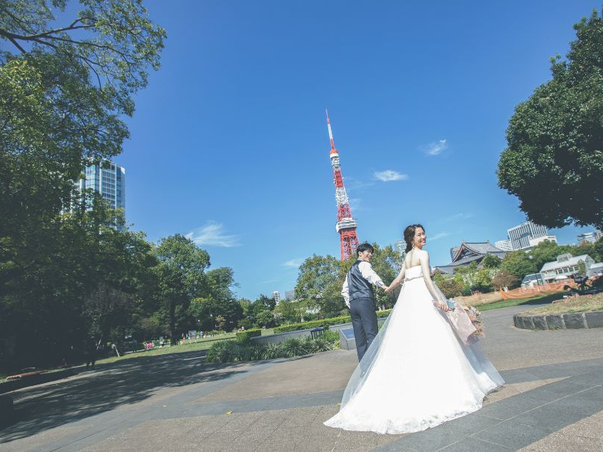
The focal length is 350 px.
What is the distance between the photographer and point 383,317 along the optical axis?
27.2m

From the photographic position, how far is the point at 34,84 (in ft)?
30.5

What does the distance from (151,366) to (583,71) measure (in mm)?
23702

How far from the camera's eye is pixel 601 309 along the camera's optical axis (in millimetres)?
8035

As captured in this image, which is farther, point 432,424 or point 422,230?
point 422,230

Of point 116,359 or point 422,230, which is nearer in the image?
point 422,230

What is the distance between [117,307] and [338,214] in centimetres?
5032

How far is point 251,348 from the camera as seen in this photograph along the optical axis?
13589mm

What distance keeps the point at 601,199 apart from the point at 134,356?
30.4 m

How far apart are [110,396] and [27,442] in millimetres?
3686

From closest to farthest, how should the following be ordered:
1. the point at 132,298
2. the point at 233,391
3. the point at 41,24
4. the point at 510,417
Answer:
the point at 510,417
the point at 233,391
the point at 41,24
the point at 132,298

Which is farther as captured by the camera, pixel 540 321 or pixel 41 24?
pixel 41 24

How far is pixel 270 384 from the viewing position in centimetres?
689

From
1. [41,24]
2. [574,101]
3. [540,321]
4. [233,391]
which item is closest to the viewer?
[233,391]

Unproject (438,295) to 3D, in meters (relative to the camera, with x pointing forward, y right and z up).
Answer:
(4.05, 1.61, -0.81)

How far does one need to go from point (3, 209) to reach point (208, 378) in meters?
7.13

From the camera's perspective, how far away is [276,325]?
6132 cm

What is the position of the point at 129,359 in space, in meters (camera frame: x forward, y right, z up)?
(23.48, -11.32, -8.84)

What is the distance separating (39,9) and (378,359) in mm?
14208

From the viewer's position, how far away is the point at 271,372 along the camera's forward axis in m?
8.71

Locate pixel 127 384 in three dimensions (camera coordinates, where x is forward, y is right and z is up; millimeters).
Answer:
(10527, -5141, -4689)

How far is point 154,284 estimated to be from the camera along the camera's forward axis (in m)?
15.5

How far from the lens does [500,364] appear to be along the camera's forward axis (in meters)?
5.52
